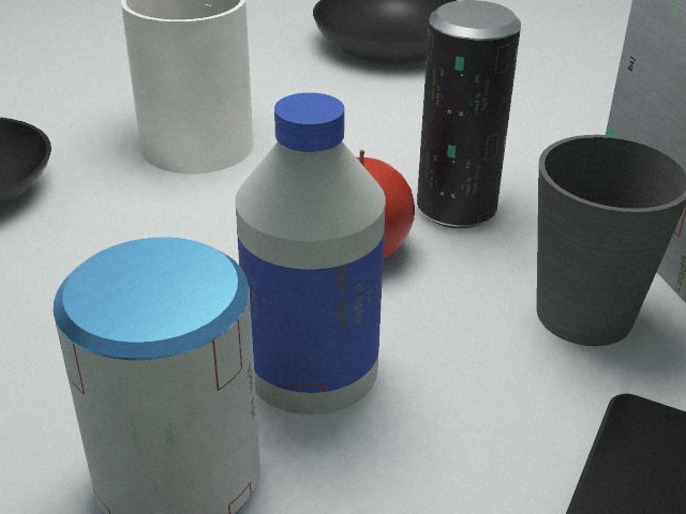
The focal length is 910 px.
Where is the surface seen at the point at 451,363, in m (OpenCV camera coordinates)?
(0.057, 0.056, 0.480)

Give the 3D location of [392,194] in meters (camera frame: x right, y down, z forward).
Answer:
(0.028, -0.036, 0.520)

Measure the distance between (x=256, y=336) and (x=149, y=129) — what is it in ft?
0.808

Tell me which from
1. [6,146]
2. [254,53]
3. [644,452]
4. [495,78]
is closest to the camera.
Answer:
[644,452]

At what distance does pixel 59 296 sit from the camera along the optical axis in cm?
34.9

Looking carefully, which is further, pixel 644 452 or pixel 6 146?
pixel 6 146

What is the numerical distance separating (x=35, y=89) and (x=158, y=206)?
0.698 ft

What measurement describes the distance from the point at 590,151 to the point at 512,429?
0.520 feet

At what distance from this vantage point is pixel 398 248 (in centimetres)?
56.5

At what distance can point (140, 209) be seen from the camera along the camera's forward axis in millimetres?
598

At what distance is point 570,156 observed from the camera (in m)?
0.489

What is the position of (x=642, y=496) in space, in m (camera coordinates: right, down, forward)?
(0.132, 0.106, 0.399)

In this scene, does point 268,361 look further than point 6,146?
No

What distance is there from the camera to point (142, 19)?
57.7 centimetres

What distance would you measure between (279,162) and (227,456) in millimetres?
125

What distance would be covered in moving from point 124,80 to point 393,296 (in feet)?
1.156

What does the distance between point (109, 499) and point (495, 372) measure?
0.204 m

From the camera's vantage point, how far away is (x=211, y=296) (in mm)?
347

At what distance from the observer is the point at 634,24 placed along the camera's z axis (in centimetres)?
53.0

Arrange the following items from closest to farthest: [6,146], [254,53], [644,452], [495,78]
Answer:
[644,452]
[495,78]
[6,146]
[254,53]

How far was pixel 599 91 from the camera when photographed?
2.465 feet

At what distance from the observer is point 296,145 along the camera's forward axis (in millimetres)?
384
